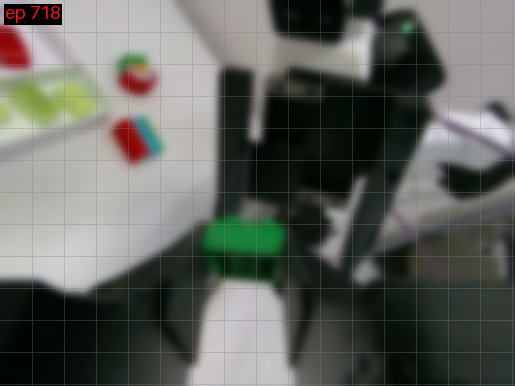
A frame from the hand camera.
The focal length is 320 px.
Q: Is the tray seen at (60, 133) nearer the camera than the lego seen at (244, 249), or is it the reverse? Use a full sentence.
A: Checking the tray seen at (60, 133) against the lego seen at (244, 249), the one with less depth is the lego.
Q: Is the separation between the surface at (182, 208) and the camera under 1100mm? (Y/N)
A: Y
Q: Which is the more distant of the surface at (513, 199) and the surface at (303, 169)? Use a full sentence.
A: For the surface at (513, 199) versus the surface at (303, 169), the deeper object is the surface at (513, 199).
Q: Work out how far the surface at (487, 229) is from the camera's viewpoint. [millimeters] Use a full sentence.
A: Along the camera's viewing axis, the surface at (487, 229) is 827mm out.
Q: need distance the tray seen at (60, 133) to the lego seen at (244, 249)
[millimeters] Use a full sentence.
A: The actual distance between the tray seen at (60, 133) and the lego seen at (244, 249) is close to 393mm.
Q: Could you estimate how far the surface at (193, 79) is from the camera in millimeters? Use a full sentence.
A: The surface at (193, 79) has a depth from the camera of 708mm.
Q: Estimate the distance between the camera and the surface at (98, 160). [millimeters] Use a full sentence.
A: The surface at (98, 160) lies at roughly 454mm from the camera.
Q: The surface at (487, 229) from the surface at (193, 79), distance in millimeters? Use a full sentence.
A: The segment joining the surface at (487, 229) and the surface at (193, 79) has a length of 839mm.
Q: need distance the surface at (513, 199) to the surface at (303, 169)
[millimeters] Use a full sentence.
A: Between the surface at (513, 199) and the surface at (303, 169), the distance is 711mm.
